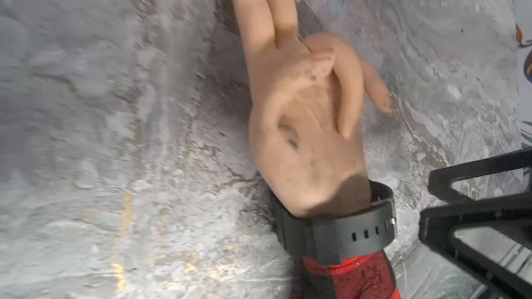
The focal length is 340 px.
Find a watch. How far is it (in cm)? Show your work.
Location: (324, 238)
Opposite edges: (276, 232), (394, 217)
Span in pixels = √((394 - 276)² + (232 - 217)²) = 119 px
True span ≈ 7.0 cm
Distance = focal length · true span / span in pixels = 340 · 7.0 / 119 = 20.0 cm
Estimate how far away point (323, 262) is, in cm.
18.9
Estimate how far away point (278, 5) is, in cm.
18.1
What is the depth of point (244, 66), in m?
0.209
